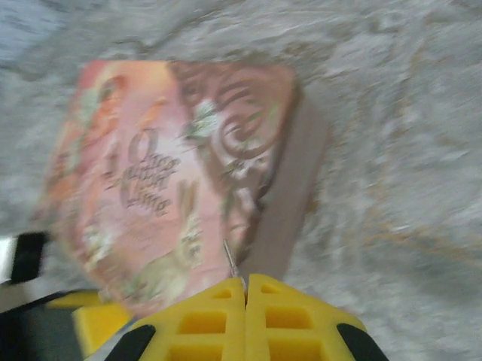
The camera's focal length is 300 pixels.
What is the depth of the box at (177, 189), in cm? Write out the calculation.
Real size ≈ 17.5 cm
Edges: (139, 316), (215, 63)
Size in the image = √((215 − 139)² + (316 − 63)²) = 264 px
Distance from the camera = focal length × real size / size in the image = 300 × 17.5 / 264 = 19.9 cm
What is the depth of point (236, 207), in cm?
16.8
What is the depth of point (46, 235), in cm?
26.7
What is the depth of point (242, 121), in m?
0.18
